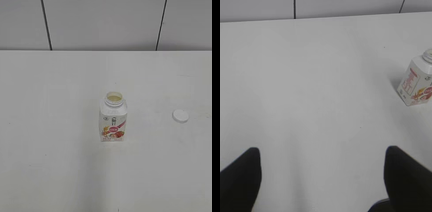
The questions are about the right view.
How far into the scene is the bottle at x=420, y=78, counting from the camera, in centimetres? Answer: 43 centimetres
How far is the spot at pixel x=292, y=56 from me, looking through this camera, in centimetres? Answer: 55 centimetres
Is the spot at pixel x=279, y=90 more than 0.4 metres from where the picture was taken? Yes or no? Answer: Yes
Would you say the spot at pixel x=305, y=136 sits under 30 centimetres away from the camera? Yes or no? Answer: No
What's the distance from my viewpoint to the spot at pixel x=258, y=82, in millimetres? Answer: 482 millimetres
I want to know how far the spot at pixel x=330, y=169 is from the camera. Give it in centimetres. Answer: 37 centimetres
